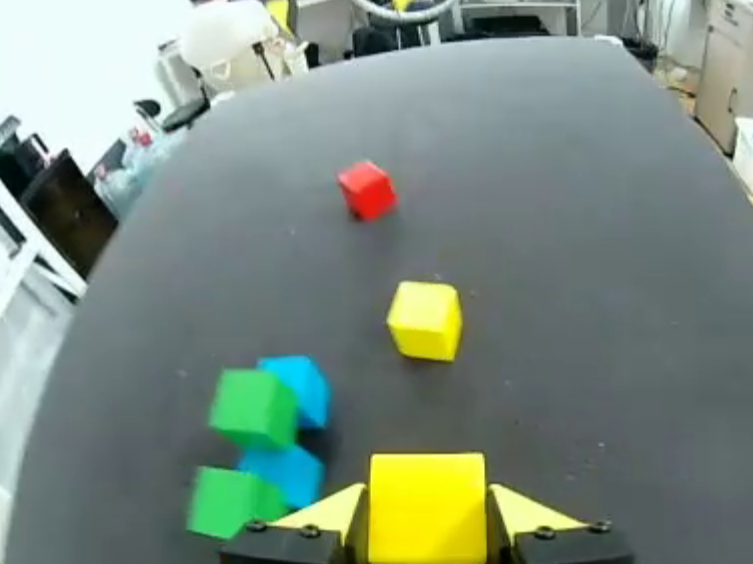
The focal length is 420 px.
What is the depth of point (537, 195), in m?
0.310
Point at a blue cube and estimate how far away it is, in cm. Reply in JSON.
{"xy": [301, 377], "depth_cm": 21.5}
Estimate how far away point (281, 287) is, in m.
0.300
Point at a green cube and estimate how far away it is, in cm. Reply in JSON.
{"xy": [253, 411], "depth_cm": 17.5}
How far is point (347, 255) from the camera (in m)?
0.306
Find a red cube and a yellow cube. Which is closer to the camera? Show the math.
Red cube: at (369, 187), depth ≈ 30.3 cm
Yellow cube: at (427, 307), depth ≈ 22.6 cm
Depths: 22.6 < 30.3
Closer to the camera: yellow cube
